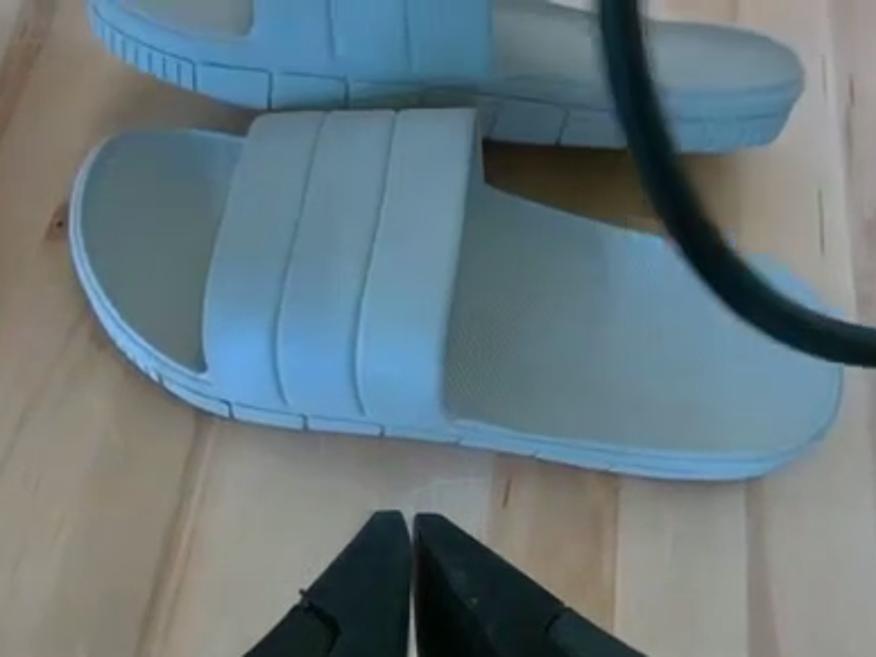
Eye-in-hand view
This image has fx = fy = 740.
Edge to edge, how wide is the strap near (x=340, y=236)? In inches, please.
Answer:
2.8 inches
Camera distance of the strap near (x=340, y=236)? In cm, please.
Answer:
21.2 centimeters
